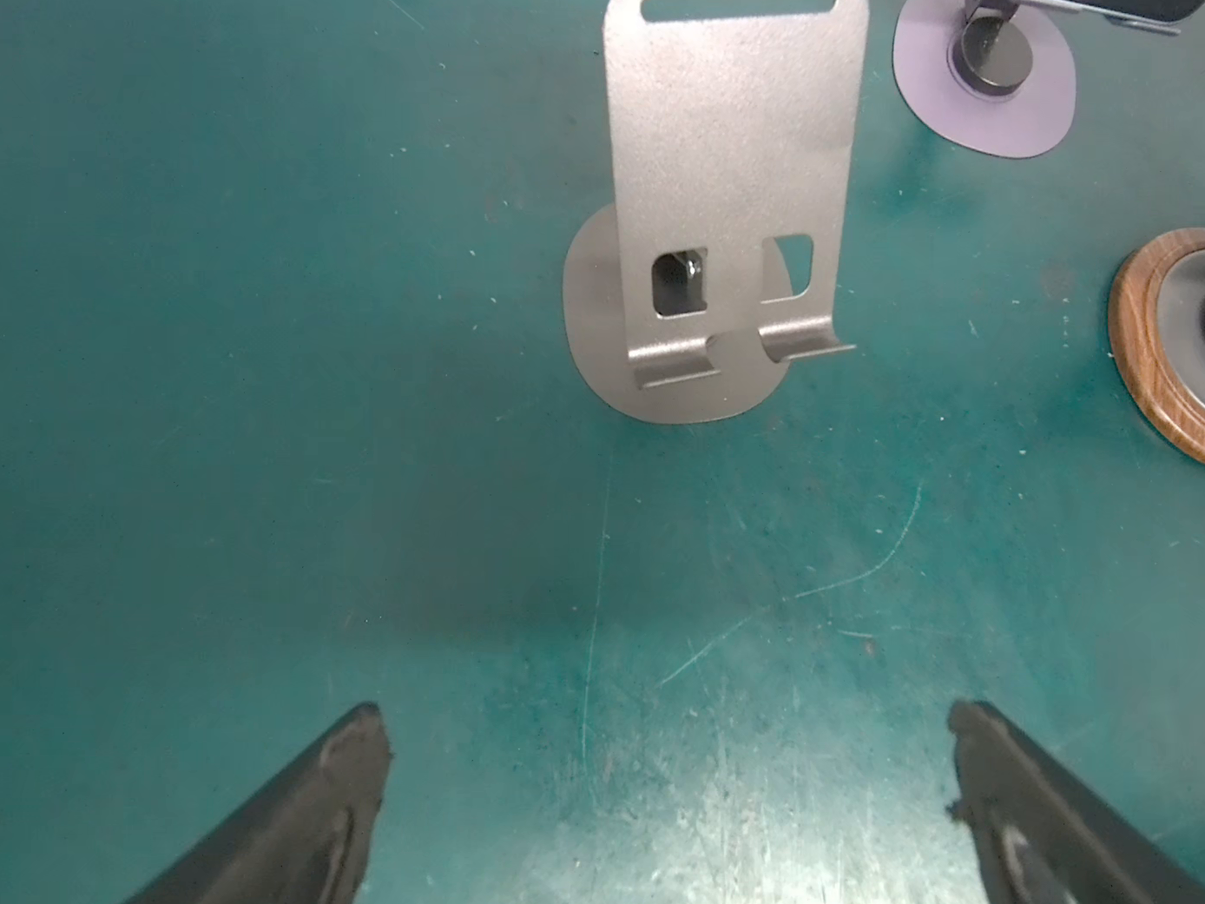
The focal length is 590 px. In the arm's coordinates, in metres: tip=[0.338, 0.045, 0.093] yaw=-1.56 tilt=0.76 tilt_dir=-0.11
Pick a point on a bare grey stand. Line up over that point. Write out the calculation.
Bare grey stand: pixel (725, 179)
Going straight down, the gripper lands at: (631, 681)
Error right in the picture ~ 0.015 m
Error up in the picture ~ 0.109 m
Picture right, in the arm's axes = (cos(yaw), sin(yaw)) = (cos(-1.56), sin(-1.56)) = (0.011, -1.000)
Picture up, in the arm's axes = (-sin(yaw), cos(yaw)) = (1.000, 0.011)
Move = error right * picture right + error up * picture up = 0.015 * (0.011, -1.000) + 0.109 * (1.000, 0.011) = (0.109, -0.014) m
Goal = tip + move = (0.338, 0.045) + (0.109, -0.014) = (0.447, 0.031) m
Length of the move = sqrt(0.109**2 + (-0.014)**2) = 0.110 m
Lined up to begin with (within 0.02 m)? 0.110 >= 0.02, so no
